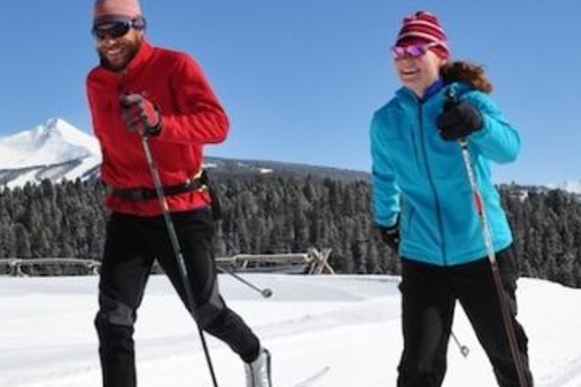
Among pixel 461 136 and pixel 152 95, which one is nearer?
pixel 461 136

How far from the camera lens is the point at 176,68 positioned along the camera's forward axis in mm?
4141

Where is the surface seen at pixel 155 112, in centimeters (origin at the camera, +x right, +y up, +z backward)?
(-61, 37, -371)

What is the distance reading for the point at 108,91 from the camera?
13.8 feet

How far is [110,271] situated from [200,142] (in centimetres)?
80

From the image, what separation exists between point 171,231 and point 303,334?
633cm

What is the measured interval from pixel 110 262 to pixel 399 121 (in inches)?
65.0

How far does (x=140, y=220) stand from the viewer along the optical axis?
4.17 m

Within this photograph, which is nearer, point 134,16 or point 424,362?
point 424,362

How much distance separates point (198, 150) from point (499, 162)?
4.99ft

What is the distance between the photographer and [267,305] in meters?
16.2

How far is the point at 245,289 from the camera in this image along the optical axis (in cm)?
1990

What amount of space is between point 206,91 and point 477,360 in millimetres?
4932

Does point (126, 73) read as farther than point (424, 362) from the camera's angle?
Yes

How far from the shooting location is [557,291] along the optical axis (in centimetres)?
2331

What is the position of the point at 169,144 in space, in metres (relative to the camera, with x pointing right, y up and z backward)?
(-0.61, 0.25, -4.12)

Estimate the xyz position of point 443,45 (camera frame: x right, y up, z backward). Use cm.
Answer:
(72, 69, -370)

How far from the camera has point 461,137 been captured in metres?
3.36

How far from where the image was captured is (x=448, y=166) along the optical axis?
11.9ft

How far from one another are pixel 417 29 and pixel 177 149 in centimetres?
135

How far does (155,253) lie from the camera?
4221 millimetres
